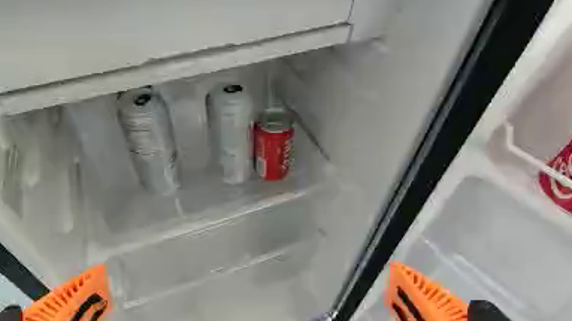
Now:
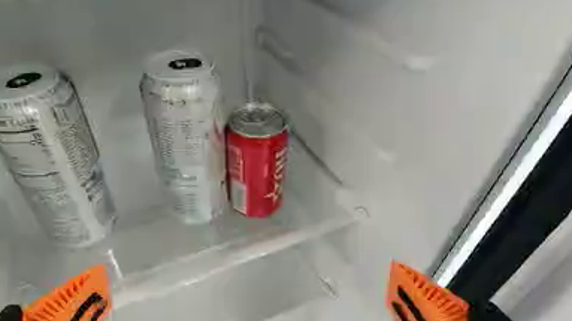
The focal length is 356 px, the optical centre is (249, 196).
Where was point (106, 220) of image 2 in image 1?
[177, 181]
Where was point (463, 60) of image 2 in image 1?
[390, 99]
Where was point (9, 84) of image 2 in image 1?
[136, 102]
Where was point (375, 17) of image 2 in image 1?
[349, 61]
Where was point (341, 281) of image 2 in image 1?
[329, 227]
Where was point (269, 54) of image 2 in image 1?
[284, 62]
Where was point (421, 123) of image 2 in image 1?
[372, 129]
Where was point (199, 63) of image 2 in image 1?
[241, 88]
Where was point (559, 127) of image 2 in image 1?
[432, 141]
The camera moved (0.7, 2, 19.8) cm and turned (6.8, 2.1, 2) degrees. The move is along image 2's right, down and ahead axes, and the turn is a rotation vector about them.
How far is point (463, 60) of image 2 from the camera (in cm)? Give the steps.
Match in image 1: (390, 99)
Lens distortion: small
Without the rotation = (390, 99) rotated by (-6.8, -2.1, -2) degrees = (369, 140)
Parallax in x = 369 - 463 = -94 px
Pixels from centre = 369 - 249 = 120 px
Depth = (focal length * move right - pixels from centre * move ahead) / parallax = (356 * 0.7 - 120 * 19.8) / (-94) = (249.2 - 2376) / (-94) = -2126.8 / (-94) = 22.6 cm
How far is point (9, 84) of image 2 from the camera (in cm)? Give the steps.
Match in image 1: (136, 102)
Lens distortion: small
Without the rotation = (136, 102) rotated by (-6.8, -2.1, -2) degrees = (122, 149)
Parallax in x = 122 - 9 = 113 px
Pixels from centre = 122 - 249 = -127 px
Depth = (focal length * move right - pixels from centre * move ahead) / parallax = (356 * 0.7 - (-127) * 19.8) / 113 = (249.2 - (-2514.6)) / 113 = 2763.8 / 113 = 24.5 cm
